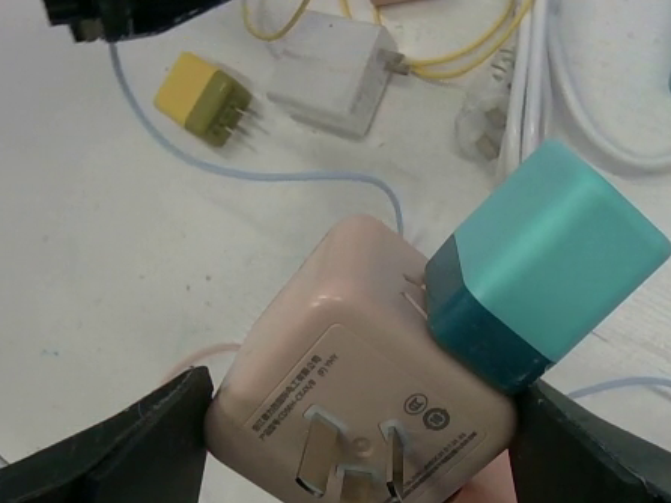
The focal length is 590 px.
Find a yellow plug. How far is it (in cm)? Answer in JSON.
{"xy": [199, 97], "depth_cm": 34.9}
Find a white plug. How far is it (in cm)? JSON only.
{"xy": [337, 64], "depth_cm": 32.1}
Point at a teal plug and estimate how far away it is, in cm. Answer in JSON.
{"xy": [548, 258], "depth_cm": 11.7}
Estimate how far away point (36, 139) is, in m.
0.420
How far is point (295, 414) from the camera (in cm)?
13.1
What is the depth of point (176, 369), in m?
0.373
